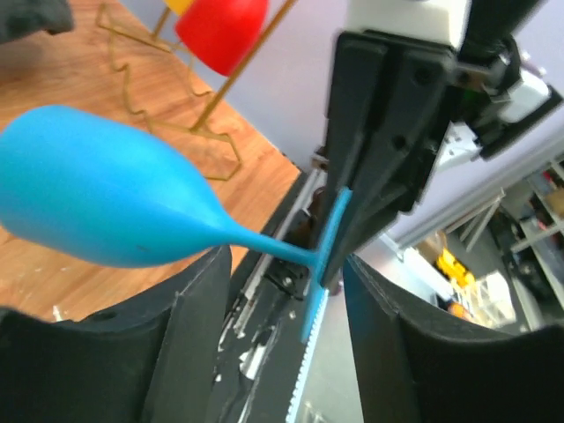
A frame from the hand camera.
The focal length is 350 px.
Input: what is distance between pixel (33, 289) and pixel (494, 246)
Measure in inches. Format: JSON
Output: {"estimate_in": 207.1}
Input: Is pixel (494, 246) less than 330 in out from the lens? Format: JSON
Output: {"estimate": true}
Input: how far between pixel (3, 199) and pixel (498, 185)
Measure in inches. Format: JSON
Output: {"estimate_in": 31.8}
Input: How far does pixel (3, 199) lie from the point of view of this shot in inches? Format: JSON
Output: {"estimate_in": 6.1}
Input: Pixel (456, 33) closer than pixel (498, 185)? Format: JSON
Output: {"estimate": true}
